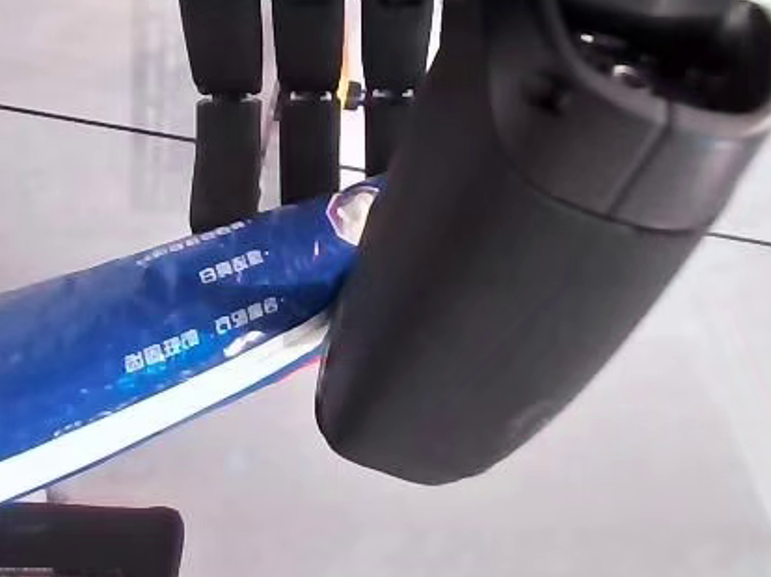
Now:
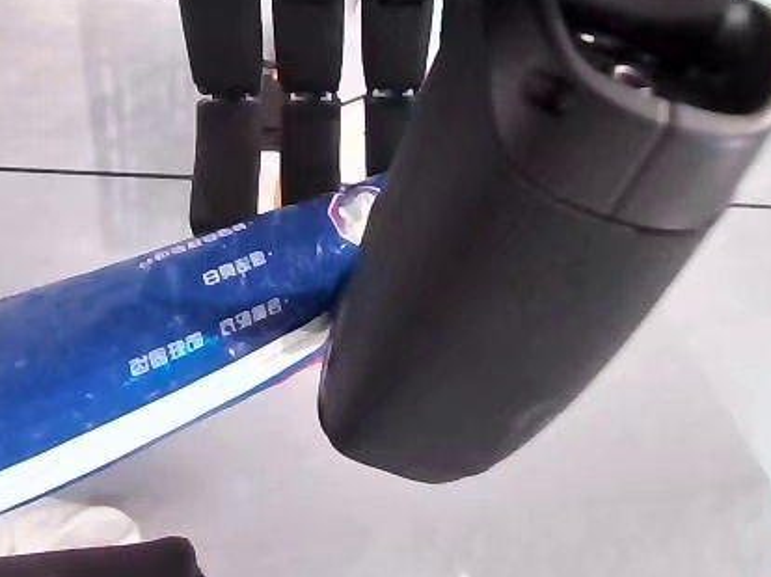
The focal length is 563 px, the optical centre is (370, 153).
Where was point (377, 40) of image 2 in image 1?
on the gripper
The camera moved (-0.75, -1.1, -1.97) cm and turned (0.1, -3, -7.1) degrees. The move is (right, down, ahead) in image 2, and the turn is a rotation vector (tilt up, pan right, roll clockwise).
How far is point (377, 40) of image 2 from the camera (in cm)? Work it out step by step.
Same point in image 1: it moves with the camera, so can't triangulate
Estimated depth ≈ 15.3 cm
